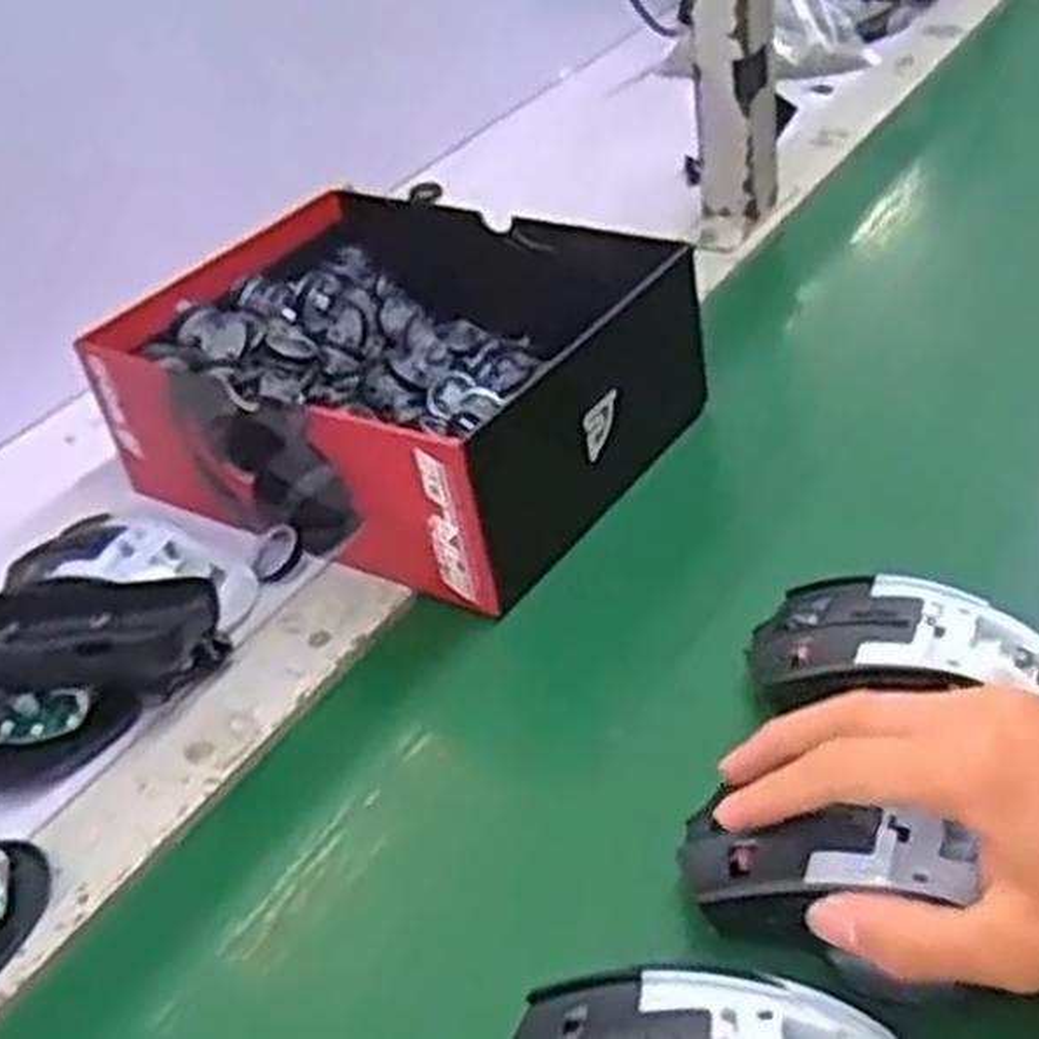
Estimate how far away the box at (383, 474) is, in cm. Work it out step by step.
Opposite edges: (72, 343), (677, 439)
True size ≈ 30.3 cm
Size in pixels = √((677 − 72)² + (439 − 343)²) = 613 px
Focal length ≈ 1300 px
Distance from the camera = focal length × true size / size in pixels = 1300 × 30.3 / 613 = 64.3 cm
